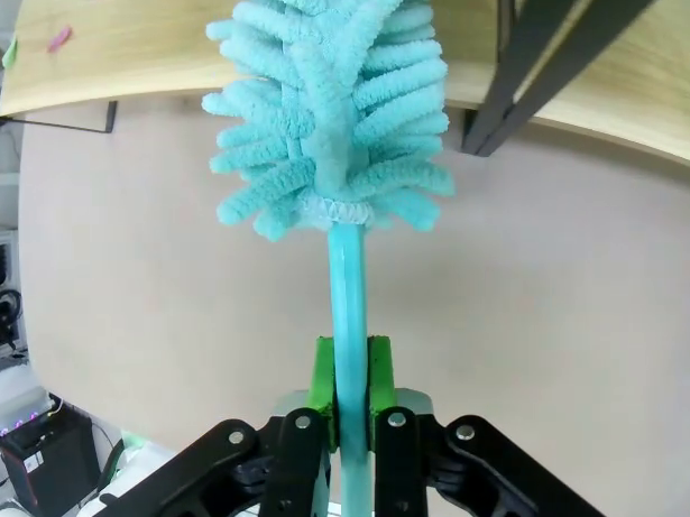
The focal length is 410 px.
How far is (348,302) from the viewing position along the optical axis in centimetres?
11.0

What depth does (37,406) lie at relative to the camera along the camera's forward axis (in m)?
1.622

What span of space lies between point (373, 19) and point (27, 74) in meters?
0.326

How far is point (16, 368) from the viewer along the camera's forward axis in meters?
1.542

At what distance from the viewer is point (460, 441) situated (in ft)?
0.299

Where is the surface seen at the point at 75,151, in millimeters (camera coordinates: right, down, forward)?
(-342, -138, 428)

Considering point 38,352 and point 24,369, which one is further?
point 24,369

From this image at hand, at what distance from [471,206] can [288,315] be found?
200 millimetres

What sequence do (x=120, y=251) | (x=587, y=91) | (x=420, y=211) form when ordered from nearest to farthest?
(x=420, y=211) < (x=587, y=91) < (x=120, y=251)

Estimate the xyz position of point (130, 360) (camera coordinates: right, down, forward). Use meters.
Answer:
(-0.269, 0.127, 0.451)

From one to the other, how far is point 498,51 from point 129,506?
22.7 centimetres

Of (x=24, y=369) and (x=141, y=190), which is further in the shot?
(x=24, y=369)

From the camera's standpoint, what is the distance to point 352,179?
10.1 cm

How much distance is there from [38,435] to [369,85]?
217.4cm

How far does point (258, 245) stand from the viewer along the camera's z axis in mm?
388

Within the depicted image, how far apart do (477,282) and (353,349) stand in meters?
0.262

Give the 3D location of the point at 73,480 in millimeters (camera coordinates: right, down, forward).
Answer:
(-1383, 1121, 1516)

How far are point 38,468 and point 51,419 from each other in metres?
0.285

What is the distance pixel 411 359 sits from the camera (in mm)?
371

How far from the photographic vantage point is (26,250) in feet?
1.558

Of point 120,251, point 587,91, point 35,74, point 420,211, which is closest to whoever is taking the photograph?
point 420,211

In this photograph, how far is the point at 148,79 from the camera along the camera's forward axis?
214 millimetres

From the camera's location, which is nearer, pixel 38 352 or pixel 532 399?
pixel 532 399
